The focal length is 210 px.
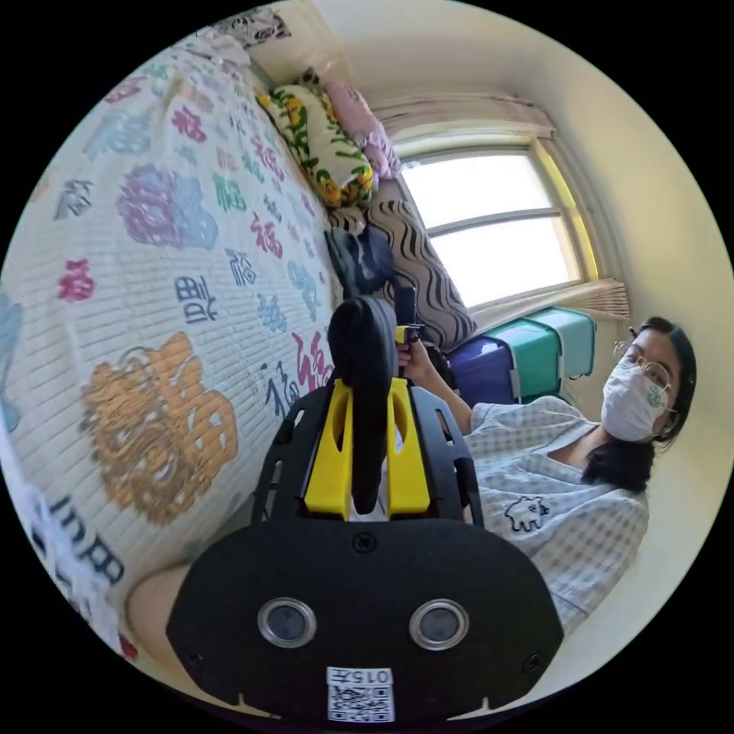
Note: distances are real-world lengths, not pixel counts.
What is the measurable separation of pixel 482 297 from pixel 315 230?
4.916 feet

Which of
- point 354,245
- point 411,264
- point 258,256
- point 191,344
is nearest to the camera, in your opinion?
point 191,344

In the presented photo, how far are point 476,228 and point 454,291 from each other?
0.86 m

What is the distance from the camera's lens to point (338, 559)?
4.1 centimetres

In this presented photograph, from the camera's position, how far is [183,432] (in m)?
0.18

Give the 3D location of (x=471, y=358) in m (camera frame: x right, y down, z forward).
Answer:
(0.541, -0.079, 1.073)

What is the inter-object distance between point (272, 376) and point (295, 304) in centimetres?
22.2

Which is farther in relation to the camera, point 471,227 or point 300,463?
point 471,227

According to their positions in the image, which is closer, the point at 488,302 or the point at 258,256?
the point at 258,256

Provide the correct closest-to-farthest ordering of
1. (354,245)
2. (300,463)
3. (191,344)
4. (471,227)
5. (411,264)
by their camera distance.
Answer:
(300,463) < (191,344) < (354,245) < (411,264) < (471,227)

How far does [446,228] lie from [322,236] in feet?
3.98

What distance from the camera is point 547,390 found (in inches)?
38.80

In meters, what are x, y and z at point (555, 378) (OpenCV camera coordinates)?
(1.060, 0.029, 0.954)

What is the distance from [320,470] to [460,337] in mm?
1364

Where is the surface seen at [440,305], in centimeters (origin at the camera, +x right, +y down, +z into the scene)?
(42.7, -41.4, 123.6)

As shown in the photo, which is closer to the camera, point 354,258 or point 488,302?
point 354,258

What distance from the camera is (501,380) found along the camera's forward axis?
101.6 cm

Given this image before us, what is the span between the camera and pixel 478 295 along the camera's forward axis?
1.67 m

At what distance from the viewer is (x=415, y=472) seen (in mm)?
69

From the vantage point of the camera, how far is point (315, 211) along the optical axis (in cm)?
88.1

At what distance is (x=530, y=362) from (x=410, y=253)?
93.5 centimetres

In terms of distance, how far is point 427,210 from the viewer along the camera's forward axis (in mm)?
1482

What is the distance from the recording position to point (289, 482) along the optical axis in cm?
6.5
